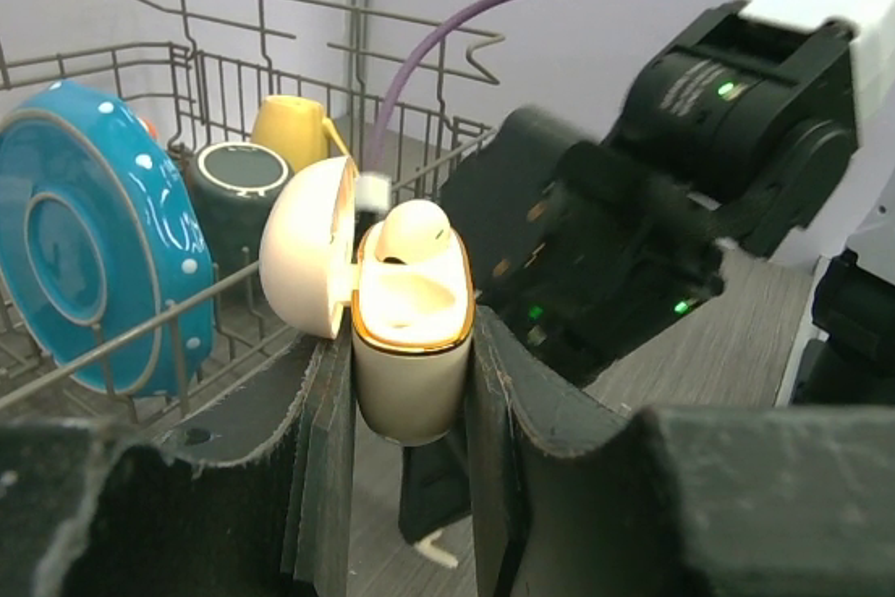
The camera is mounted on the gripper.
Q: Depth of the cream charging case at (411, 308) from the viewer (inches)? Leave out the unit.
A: 4
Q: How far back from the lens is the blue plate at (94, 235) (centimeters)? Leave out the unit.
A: 33
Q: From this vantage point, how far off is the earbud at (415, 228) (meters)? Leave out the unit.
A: 0.12
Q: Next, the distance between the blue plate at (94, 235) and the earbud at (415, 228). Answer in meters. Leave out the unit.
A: 0.26
